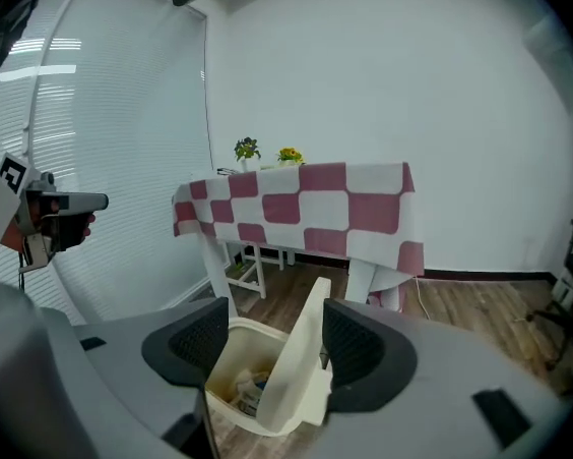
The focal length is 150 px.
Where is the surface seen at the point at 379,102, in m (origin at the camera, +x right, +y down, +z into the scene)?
(0.565, -0.740, 0.673)

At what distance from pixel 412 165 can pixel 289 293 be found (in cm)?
112.6

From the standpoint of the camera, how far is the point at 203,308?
6.9 cm

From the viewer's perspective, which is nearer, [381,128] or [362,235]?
[362,235]

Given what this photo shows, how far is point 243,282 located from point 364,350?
3.518ft

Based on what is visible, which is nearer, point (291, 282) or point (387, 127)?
point (387, 127)

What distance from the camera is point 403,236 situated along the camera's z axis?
0.207 metres

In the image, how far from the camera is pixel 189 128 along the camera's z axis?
2.501ft

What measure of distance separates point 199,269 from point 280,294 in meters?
0.618

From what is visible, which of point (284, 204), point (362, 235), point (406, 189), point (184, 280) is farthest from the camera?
point (184, 280)

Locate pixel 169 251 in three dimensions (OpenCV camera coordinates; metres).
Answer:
(-0.716, 0.145, 0.793)

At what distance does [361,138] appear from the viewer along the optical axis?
0.797 metres

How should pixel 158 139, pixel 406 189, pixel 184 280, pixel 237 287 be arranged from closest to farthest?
pixel 406 189 < pixel 158 139 < pixel 184 280 < pixel 237 287

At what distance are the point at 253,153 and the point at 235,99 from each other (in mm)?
902

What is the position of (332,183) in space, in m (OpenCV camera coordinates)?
(0.079, -0.077, 0.249)

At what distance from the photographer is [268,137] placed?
100.0cm

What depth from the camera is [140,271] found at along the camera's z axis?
0.635 m

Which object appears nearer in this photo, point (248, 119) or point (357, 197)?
point (357, 197)

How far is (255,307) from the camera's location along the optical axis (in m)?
0.902

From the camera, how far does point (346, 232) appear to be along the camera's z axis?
0.264m

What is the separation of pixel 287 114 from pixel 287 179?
92.4 cm

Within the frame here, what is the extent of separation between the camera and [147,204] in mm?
641

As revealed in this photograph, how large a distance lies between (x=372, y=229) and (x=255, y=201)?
0.234m
